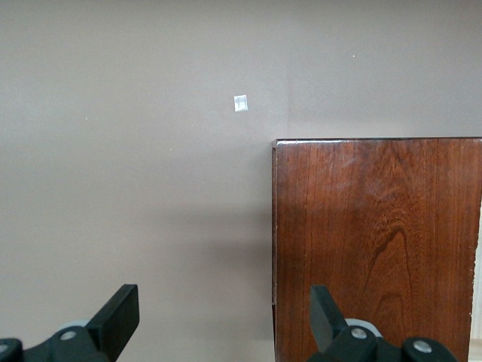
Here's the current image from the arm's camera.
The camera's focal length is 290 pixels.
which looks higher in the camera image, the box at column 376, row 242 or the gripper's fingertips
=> the box at column 376, row 242
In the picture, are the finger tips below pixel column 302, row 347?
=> no
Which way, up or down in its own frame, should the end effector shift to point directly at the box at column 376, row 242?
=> down
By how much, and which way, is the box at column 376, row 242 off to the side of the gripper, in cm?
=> right: 18.1 centimeters
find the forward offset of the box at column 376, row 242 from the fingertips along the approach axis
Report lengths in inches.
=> 8.2 inches
